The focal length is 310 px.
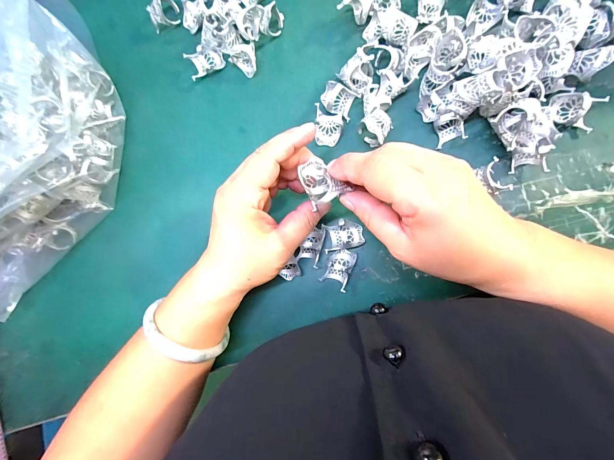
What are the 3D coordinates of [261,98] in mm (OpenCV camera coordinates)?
(-43, -125, 298)

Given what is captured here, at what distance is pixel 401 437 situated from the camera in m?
0.13

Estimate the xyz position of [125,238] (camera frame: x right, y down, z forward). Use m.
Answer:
(-0.180, 0.008, 0.309)

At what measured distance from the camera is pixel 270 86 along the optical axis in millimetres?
298

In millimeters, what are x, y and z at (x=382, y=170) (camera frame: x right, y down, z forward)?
(42, -33, 173)

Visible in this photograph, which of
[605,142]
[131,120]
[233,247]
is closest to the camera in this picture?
[233,247]

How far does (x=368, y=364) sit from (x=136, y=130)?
304mm

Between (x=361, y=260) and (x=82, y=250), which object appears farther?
(x=82, y=250)

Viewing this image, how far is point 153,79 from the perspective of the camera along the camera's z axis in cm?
31.1

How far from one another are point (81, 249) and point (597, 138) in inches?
18.62

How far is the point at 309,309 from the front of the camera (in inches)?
11.07

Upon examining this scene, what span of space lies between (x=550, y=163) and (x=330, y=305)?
0.22 meters

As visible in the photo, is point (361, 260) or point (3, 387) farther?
point (3, 387)

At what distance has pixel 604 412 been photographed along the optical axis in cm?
12.0

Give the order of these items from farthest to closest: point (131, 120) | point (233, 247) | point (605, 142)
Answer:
1. point (131, 120)
2. point (605, 142)
3. point (233, 247)

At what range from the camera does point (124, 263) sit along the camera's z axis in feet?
1.01

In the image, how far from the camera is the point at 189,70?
308 mm

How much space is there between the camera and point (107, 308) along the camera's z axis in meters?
0.31

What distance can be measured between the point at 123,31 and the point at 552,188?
17.00 inches

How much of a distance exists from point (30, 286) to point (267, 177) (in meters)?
0.29

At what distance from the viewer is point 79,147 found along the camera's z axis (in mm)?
286

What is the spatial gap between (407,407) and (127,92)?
1.171 ft
